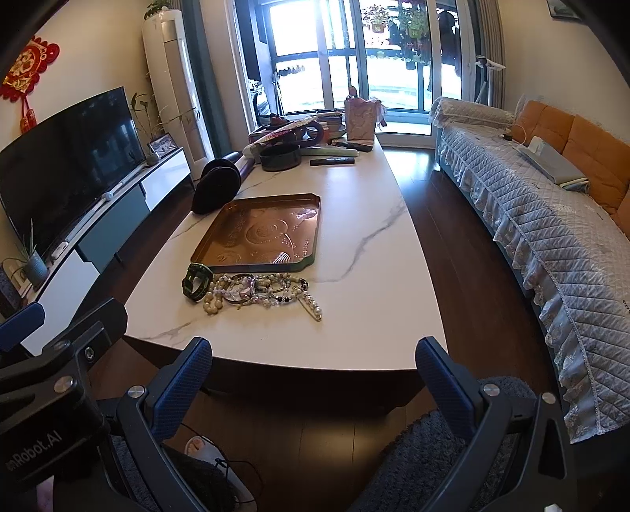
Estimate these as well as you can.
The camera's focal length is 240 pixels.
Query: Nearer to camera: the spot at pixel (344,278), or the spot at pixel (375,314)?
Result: The spot at pixel (375,314).
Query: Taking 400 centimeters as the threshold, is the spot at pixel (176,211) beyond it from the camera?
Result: No.
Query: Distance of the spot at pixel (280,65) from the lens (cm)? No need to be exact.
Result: 271 centimeters.
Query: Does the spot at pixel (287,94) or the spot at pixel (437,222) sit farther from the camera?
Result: The spot at pixel (287,94).
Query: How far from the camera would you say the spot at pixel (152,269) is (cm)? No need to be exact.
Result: 48 centimeters.
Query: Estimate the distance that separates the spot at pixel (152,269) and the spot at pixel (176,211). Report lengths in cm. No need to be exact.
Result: 140 centimeters.
